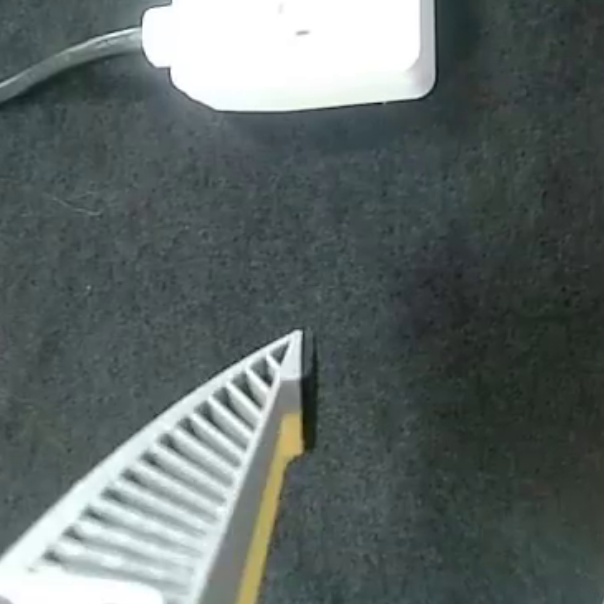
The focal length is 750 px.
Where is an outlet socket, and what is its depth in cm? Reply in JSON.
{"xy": [300, 10], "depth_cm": 11.9}
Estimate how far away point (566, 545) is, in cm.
11.5
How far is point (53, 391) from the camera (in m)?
0.147
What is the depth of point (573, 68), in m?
0.123
